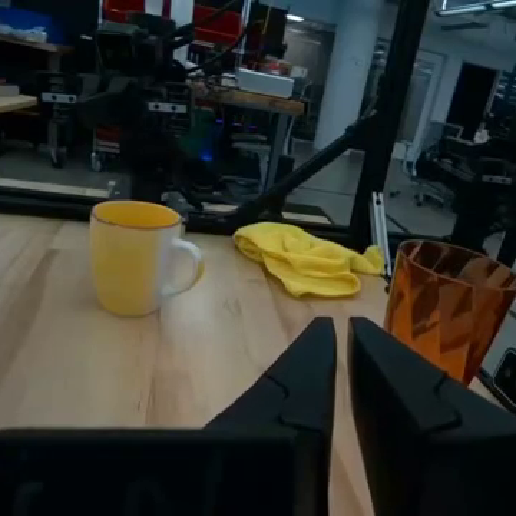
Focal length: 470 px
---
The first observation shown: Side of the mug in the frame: left.
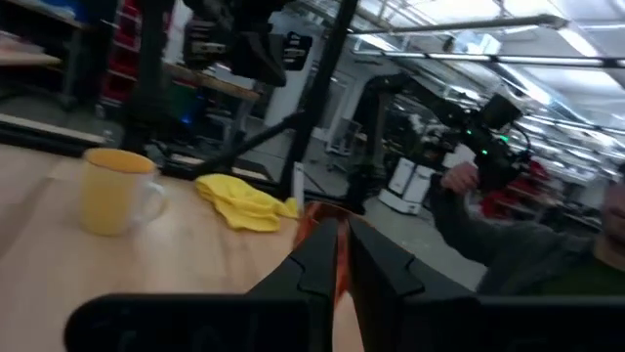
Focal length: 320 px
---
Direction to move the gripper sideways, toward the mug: left.
